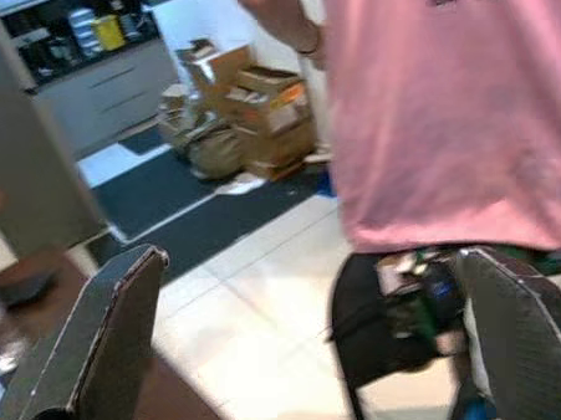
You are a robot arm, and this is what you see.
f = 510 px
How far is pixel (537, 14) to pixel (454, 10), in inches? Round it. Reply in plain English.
Pixel (537, 14) and pixel (454, 10) are 3 inches apart.
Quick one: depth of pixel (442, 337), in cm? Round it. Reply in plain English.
Seen from the camera, pixel (442, 337) lies at a depth of 58 centimetres.
